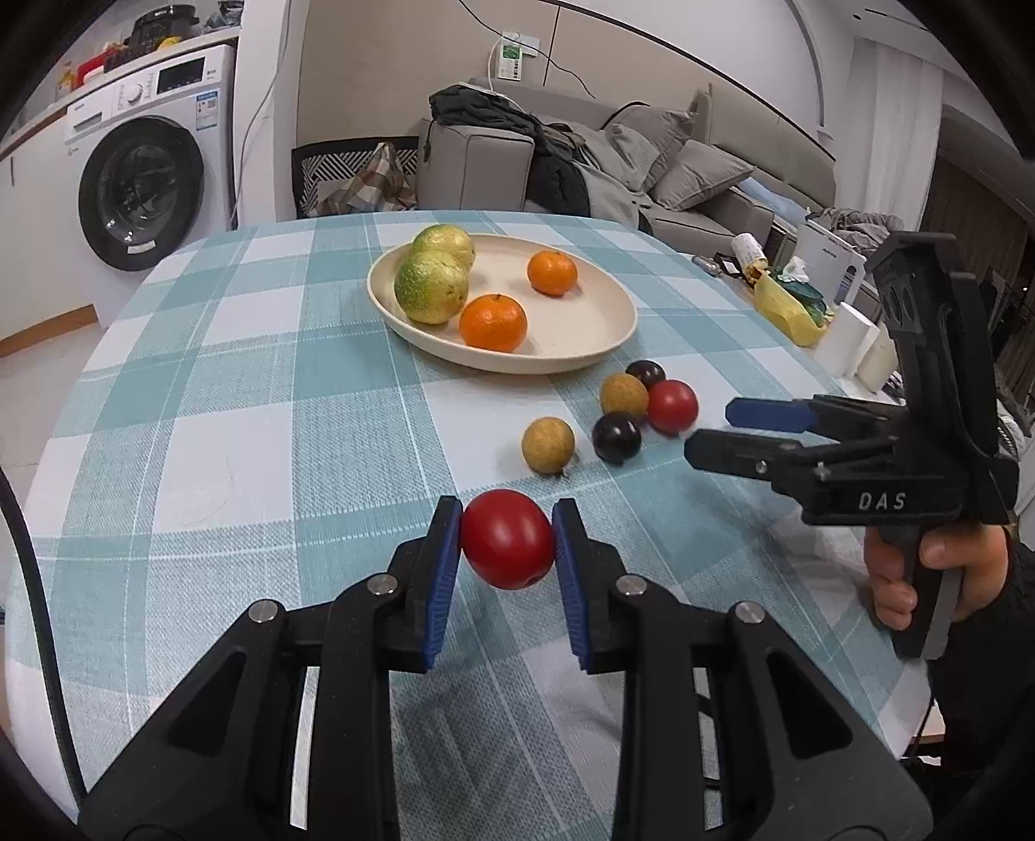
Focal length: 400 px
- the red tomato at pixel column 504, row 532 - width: 1 inch.
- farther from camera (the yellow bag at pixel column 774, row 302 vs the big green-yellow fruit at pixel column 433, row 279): The yellow bag.
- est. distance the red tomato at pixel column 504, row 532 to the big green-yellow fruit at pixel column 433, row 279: 8 inches.
